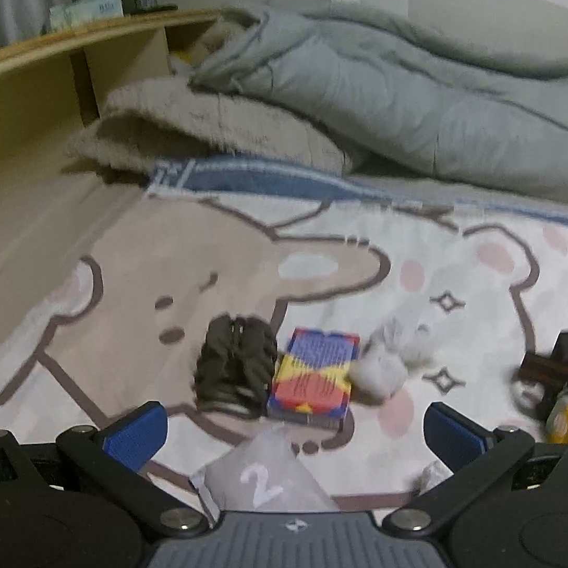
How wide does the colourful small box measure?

around 5.9 cm

